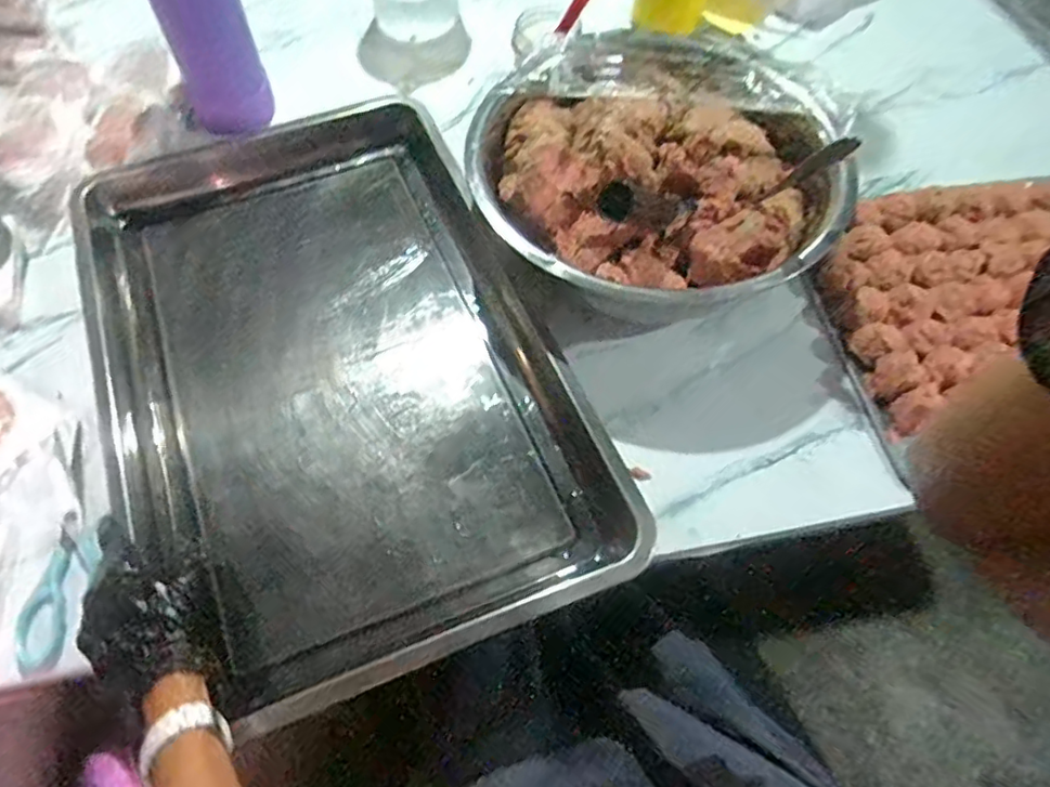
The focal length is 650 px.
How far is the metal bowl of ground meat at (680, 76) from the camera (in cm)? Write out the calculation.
Opposite edges: (465, 177), (858, 177)
Physical size ~ 39.0 cm
Size in pixels = 858 - 465 = 393 px
Depth = focal length * physical size / size in pixels = 650 * 39.0 / 393 = 64.5 cm
